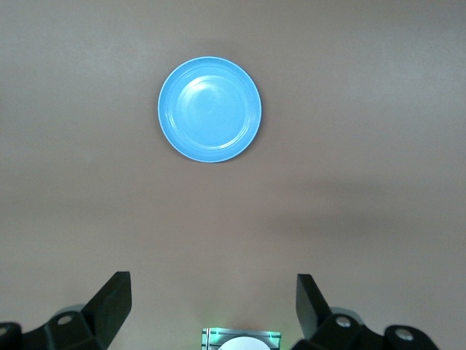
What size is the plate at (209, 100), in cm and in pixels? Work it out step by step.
True size ≈ 19.8 cm
Opposite edges: (209, 57), (209, 162)
Size in pixels = 162 − 57 = 105 px
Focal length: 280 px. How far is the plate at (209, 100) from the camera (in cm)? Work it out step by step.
Distance from the camera = focal length × true size ÷ size in pixels = 280 × 19.8 ÷ 105 = 52.8 cm
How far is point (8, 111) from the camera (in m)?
0.563
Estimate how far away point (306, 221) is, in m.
0.614
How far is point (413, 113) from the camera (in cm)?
56.1
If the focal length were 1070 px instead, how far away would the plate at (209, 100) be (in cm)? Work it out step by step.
Distance from the camera = focal length × true size ÷ size in pixels = 1070 × 19.8 ÷ 105 = 201.8 cm
